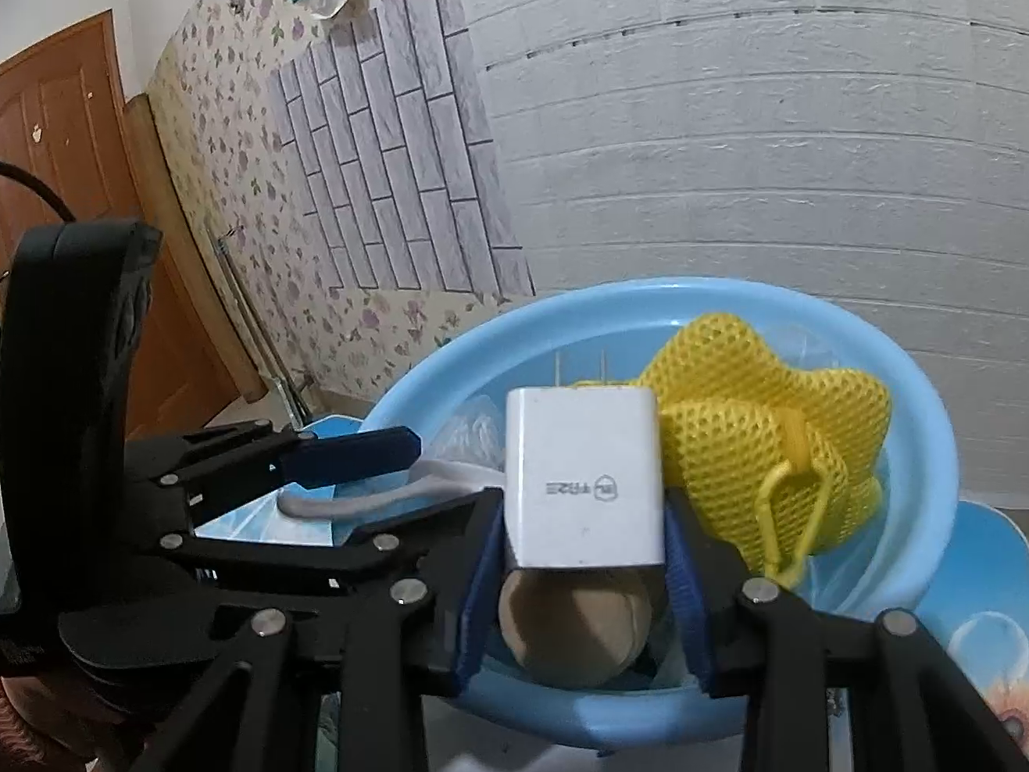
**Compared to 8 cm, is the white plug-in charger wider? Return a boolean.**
false

